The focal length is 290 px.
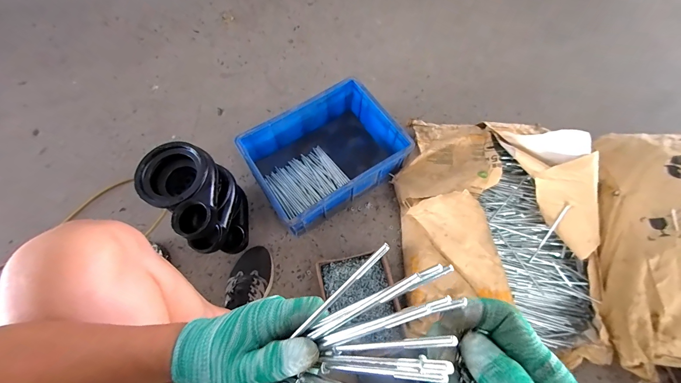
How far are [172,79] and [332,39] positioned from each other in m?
0.58

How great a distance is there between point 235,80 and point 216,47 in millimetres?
179

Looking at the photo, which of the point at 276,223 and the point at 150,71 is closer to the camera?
the point at 276,223

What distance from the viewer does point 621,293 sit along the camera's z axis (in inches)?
25.40

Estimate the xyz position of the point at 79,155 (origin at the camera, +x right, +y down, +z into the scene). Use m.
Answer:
(-0.802, -0.110, 0.891)

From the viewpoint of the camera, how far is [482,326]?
20.3 centimetres

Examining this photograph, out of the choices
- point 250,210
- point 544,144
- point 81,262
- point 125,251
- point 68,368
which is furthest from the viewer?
point 250,210

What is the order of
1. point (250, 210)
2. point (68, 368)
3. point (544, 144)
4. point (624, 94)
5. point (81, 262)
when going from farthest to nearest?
point (624, 94), point (250, 210), point (544, 144), point (81, 262), point (68, 368)

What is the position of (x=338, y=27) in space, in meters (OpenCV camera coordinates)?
(-0.006, -0.615, 1.083)

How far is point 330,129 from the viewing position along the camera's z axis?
92.3 cm

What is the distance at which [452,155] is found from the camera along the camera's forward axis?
0.83 m

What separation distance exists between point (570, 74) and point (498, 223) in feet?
2.29

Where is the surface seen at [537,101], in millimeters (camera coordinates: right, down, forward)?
(680, -310, 1003)

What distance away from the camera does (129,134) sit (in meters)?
0.92

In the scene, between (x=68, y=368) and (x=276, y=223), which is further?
(x=276, y=223)

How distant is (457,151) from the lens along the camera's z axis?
0.83 m

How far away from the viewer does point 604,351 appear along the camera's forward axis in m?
0.66

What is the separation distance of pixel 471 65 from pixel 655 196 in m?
0.65

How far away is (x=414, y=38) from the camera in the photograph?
104.8cm

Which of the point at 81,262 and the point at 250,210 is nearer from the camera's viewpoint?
the point at 81,262

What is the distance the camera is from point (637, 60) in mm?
1065

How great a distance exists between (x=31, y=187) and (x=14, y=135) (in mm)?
199

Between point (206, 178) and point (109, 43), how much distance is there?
0.80 m
